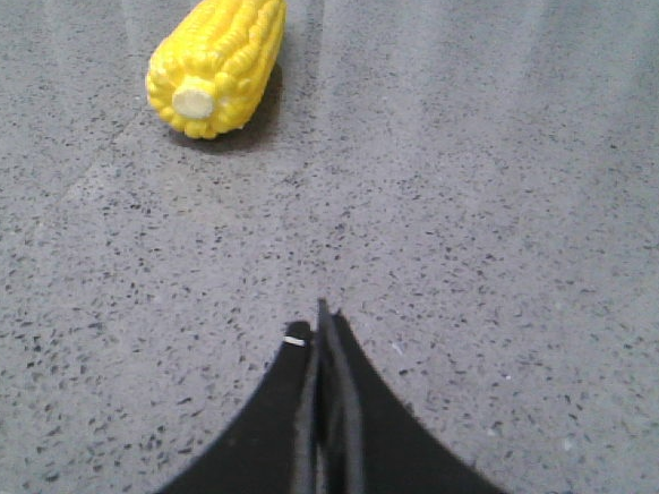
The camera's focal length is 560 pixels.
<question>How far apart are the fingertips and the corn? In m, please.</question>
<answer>About 0.152 m.</answer>
